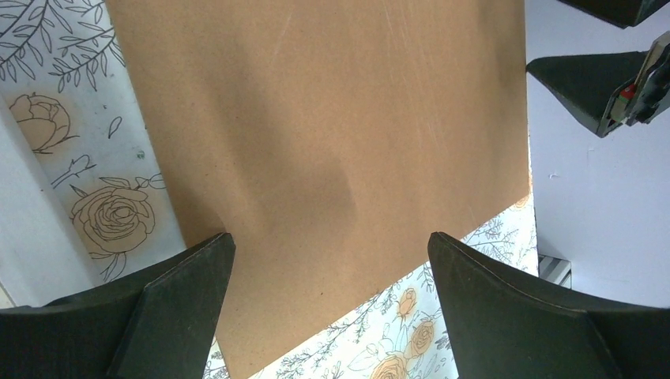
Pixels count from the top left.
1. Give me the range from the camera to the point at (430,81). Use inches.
~8.7 inches
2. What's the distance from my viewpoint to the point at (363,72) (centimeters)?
~18.7 centimeters
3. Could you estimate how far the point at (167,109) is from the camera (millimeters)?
~132 millimeters
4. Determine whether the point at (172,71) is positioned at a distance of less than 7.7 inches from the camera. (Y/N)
Y
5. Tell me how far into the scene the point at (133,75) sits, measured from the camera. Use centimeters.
~12.4 centimeters
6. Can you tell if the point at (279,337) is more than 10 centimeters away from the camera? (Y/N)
Y
